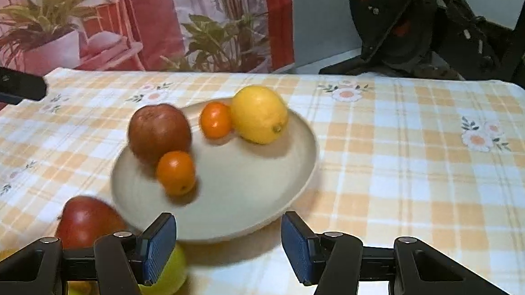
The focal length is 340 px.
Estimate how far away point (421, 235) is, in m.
0.225
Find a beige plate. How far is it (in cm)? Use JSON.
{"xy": [248, 183], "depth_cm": 30.5}
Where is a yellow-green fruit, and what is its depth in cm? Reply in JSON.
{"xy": [172, 278], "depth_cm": 21.0}
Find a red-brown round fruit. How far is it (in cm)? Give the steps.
Position in the image: (159, 130)
Opposite edges: (129, 145), (186, 119)
Span in the image = sqrt((186 - 129)^2 + (145 - 119)^2) = 63 px
True span ≈ 6.2 cm
Distance = focal length * true span / span in the image = 340 * 6.2 / 63 = 33.5 cm
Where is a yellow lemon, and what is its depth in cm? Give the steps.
Position in the image: (260, 114)
Opposite edges: (232, 101), (285, 127)
Span in the image = sqrt((285 - 232)^2 + (127 - 101)^2) = 59 px
True span ≈ 5.9 cm
Distance = focal length * true span / span in the image = 340 * 5.9 / 59 = 34.0 cm
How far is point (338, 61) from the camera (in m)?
1.506
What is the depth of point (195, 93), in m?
0.471
